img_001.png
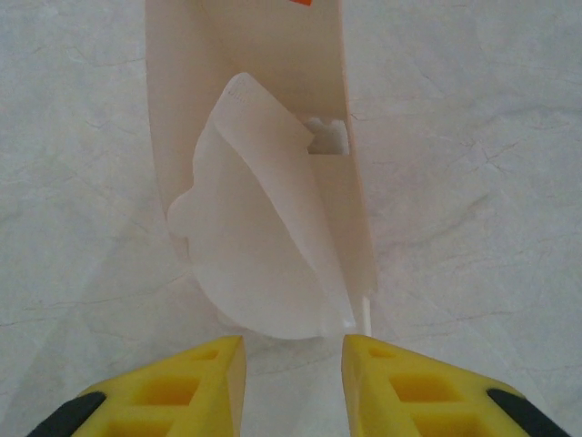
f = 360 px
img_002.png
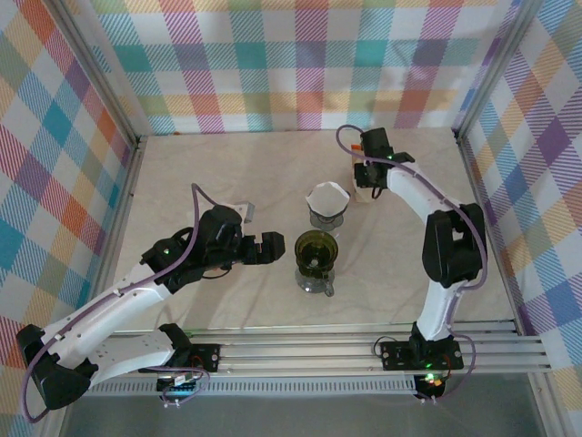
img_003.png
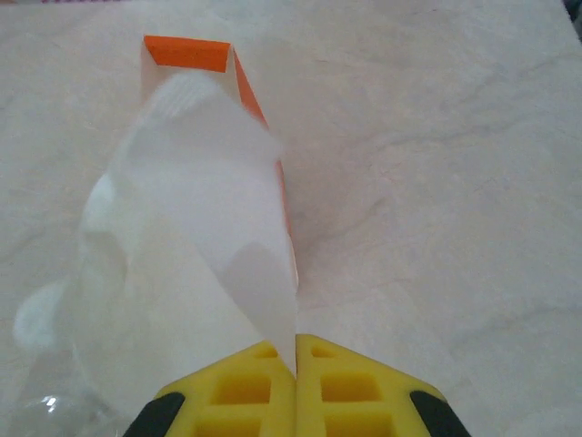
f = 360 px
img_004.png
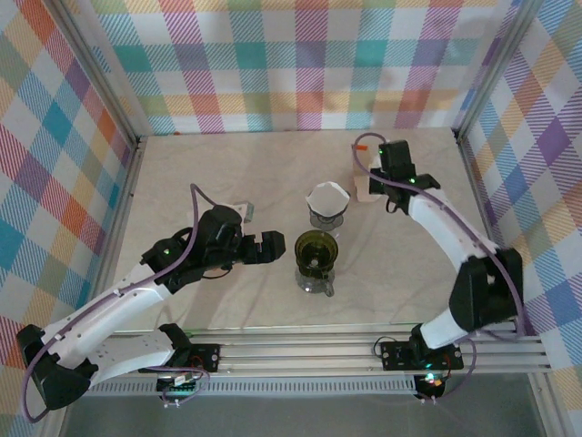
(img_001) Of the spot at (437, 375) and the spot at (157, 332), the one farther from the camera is the spot at (157, 332).
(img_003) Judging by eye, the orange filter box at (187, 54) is 18 centimetres from the camera.
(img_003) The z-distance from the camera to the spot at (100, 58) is 34 centimetres.
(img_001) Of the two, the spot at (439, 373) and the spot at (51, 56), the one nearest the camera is the spot at (439, 373).
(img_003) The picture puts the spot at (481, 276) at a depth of 28 centimetres.
